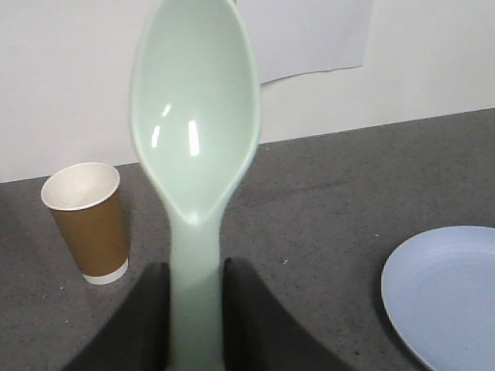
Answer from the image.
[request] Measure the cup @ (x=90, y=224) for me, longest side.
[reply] 14.5 cm
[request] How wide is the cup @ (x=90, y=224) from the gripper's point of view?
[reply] 7.8 cm
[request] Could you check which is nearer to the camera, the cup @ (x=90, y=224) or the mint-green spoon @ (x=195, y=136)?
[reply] the mint-green spoon
